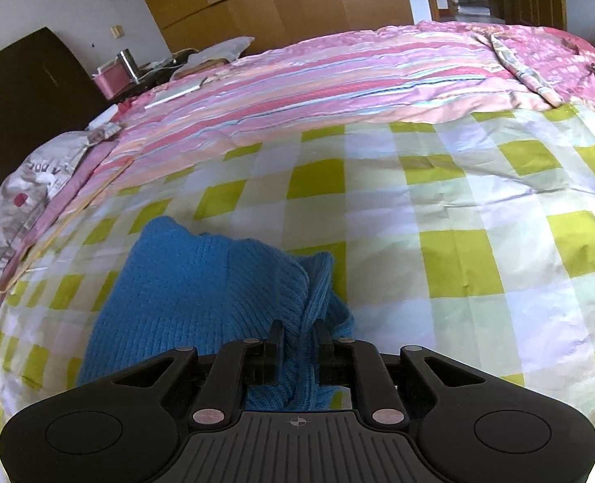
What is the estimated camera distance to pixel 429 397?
0.060 m

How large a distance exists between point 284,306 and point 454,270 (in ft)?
0.405

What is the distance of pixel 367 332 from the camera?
0.180 m

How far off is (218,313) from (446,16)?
12.764 ft

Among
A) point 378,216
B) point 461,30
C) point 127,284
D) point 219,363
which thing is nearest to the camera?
point 219,363

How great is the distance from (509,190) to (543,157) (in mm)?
75

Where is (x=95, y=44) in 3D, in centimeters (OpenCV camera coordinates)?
(-110.1, -109.1, 114.2)

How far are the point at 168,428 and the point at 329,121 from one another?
1.292ft

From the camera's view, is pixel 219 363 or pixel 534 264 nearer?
pixel 219 363

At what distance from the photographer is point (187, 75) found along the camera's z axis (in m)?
1.081

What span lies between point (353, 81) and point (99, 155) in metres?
0.671

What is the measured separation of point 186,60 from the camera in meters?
1.302

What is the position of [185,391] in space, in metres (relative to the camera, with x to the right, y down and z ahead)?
(-0.029, 0.038, 0.068)

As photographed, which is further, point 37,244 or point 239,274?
point 37,244

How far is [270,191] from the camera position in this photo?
304 millimetres

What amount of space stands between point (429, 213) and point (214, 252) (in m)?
0.163

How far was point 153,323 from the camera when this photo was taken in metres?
0.160

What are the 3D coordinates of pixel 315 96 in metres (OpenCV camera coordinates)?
(0.030, -0.242, 0.471)

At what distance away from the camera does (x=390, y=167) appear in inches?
10.83

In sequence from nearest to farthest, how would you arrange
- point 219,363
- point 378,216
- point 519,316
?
point 219,363, point 519,316, point 378,216

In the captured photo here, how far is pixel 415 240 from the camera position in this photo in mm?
213

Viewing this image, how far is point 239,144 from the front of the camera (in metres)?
0.421

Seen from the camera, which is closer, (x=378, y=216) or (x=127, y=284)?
(x=127, y=284)
